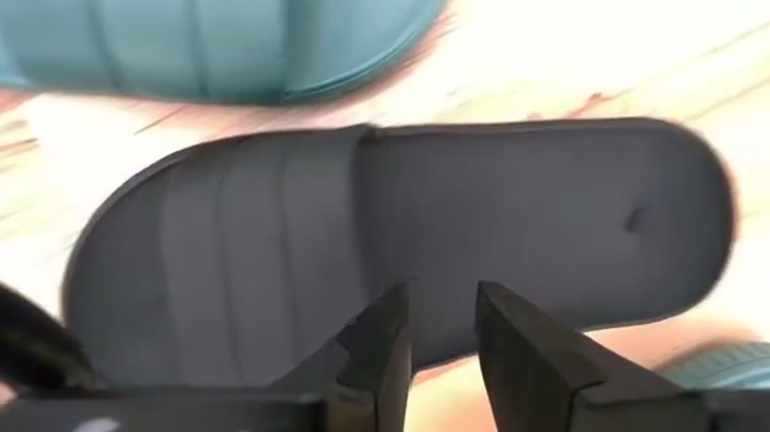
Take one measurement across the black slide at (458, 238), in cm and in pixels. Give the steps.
Actual size ≈ 23.7 cm
Opposite edges: (65, 281), (732, 209)
Size in pixels = √((732 - 65)² + (281 - 209)²) = 671 px
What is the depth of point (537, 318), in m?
0.081
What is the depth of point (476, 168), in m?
0.158
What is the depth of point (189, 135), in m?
0.181
